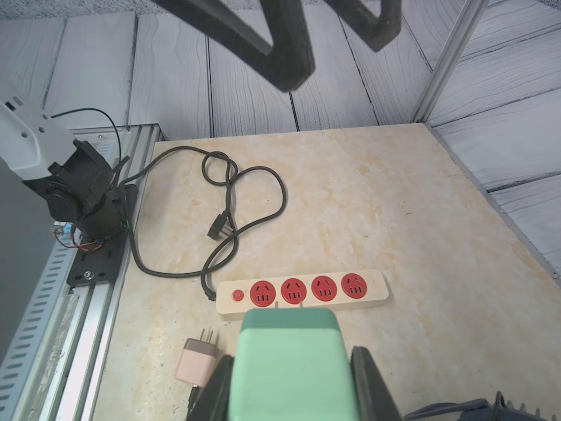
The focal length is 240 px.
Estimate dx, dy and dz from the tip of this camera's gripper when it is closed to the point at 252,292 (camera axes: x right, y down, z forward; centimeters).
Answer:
(-3.8, 5.3, 23.7)

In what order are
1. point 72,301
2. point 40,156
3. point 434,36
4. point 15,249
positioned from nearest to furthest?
1. point 40,156
2. point 72,301
3. point 15,249
4. point 434,36

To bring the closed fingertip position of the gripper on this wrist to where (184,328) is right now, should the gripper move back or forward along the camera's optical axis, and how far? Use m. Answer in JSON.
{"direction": "forward", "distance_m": 0.230}

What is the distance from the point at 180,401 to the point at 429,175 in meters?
0.596

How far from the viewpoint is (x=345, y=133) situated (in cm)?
61.7

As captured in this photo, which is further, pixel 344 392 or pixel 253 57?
pixel 253 57

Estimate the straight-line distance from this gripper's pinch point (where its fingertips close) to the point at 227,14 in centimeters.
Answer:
13.0

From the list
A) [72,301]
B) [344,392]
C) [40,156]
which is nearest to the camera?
[344,392]

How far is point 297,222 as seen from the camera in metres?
0.439

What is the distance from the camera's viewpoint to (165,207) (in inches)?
17.60

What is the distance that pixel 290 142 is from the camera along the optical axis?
58.3 centimetres

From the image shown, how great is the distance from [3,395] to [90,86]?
1.805ft

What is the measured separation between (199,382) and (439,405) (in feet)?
0.963

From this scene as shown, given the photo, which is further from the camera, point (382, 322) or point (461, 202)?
point (461, 202)

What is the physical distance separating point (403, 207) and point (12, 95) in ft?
1.913

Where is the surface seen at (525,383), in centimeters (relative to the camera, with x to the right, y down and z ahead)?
(31.7, 20.8, 30.3)

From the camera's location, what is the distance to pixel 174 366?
294 mm

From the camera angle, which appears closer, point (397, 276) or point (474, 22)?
point (397, 276)

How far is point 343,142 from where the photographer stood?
0.594 metres

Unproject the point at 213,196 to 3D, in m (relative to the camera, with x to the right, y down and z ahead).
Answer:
(-0.134, -0.024, 0.467)

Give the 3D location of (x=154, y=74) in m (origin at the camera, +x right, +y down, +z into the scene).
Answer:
(-0.287, -0.284, 0.542)

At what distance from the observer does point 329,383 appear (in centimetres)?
6.9

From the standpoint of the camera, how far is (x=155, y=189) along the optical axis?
474 mm

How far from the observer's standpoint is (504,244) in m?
0.436

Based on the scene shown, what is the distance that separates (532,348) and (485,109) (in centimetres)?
45.6

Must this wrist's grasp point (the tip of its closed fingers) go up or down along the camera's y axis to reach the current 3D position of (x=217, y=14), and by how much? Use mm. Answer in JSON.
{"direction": "up", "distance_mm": 126}

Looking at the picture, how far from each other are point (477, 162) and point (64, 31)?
97.3cm
